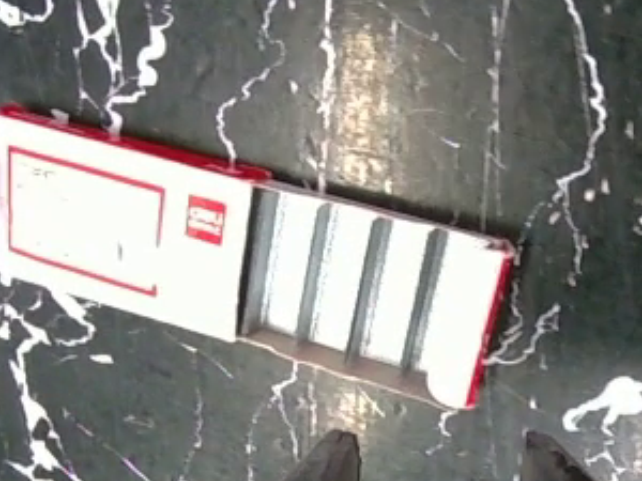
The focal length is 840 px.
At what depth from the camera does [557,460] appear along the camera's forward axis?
12.1 cm

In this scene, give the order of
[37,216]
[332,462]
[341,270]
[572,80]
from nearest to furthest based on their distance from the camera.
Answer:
[332,462], [572,80], [341,270], [37,216]

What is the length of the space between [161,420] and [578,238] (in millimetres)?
121

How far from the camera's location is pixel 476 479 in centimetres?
19.8

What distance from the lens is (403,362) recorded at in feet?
0.647

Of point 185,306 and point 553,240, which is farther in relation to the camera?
point 185,306

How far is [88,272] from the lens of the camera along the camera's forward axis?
0.695 ft

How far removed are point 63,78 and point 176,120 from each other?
0.031 metres

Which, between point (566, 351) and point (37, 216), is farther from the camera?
point (37, 216)

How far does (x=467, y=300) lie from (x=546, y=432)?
39mm

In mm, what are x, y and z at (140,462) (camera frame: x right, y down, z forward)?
(-50, 62, 235)

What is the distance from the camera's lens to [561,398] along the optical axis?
0.185 m

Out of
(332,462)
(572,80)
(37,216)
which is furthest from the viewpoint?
(37,216)

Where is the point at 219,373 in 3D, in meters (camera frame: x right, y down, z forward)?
(-0.026, 0.034, 0.219)

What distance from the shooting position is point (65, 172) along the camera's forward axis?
0.685 feet

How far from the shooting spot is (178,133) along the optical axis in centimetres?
20.8

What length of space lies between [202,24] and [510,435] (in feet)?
0.383

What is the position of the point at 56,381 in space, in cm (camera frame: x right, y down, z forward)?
(-7.2, 3.9, 24.0)

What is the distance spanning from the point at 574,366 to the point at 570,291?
18 millimetres

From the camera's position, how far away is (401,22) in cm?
18.2

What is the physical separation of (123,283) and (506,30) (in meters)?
0.106

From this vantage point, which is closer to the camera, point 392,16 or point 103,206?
point 392,16

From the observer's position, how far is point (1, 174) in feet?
0.705
